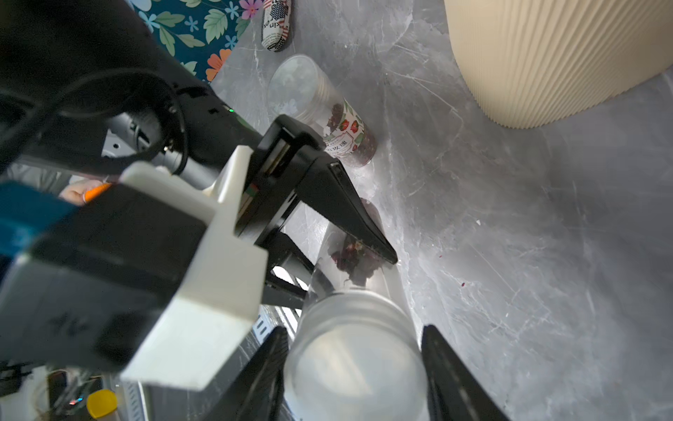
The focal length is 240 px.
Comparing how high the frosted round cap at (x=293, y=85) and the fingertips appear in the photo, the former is higher.
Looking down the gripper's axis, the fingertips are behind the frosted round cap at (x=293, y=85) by 7.8 inches.
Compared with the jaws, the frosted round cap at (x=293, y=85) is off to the left.
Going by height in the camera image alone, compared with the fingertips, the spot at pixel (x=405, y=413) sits lower.
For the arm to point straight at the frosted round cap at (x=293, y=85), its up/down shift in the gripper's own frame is 3.3 inches up.
